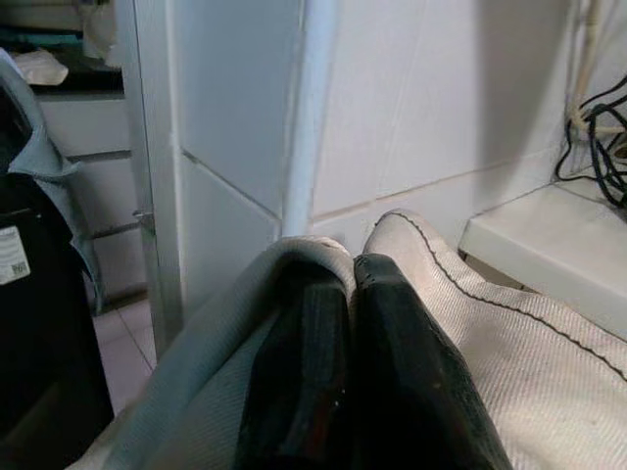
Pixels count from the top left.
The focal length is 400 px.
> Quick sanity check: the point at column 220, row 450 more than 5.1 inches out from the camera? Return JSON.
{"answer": false}
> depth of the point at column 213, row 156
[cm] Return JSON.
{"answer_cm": 25.0}
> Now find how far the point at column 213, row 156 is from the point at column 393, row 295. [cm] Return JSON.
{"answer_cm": 20.3}
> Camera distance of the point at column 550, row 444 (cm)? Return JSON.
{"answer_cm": 7.6}
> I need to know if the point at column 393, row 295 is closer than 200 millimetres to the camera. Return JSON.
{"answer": true}
